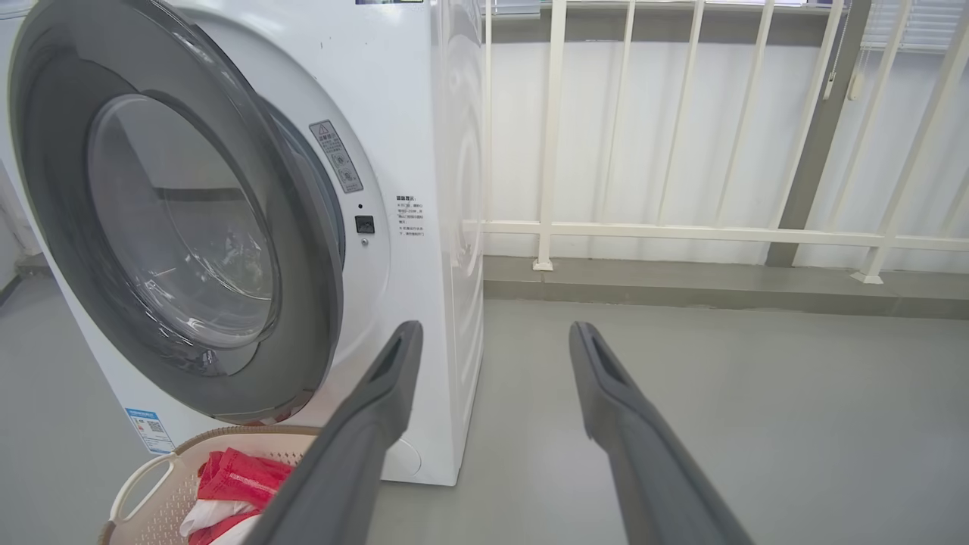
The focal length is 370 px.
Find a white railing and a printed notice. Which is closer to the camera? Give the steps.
White railing: at (880, 241), depth ≈ 121.9 cm
Printed notice: at (409, 207), depth ≈ 42.8 cm
Comparison: 42.8 < 121.9
Answer: printed notice
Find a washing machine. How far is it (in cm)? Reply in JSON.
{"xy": [240, 146], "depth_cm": 31.6}
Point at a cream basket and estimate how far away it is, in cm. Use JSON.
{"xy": [288, 436], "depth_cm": 59.8}
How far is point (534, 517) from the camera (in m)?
0.608
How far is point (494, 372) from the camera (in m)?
0.966
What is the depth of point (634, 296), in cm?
128.0
